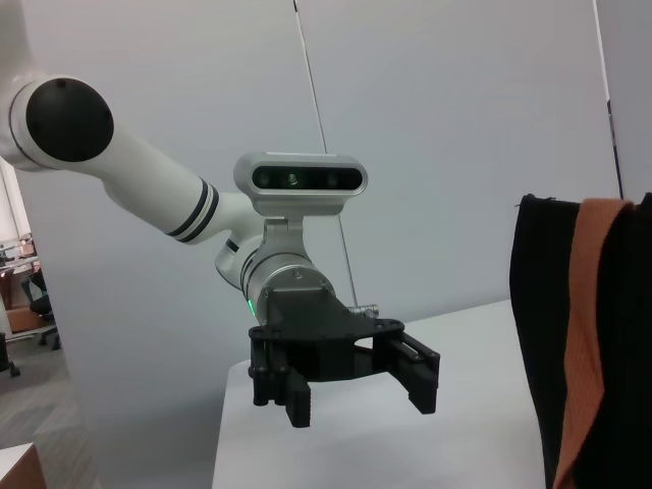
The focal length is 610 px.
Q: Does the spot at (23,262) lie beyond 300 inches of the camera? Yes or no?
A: No.
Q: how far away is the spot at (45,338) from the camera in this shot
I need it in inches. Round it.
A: Depth: 186 inches.
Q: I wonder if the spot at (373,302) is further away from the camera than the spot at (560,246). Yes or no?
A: Yes.
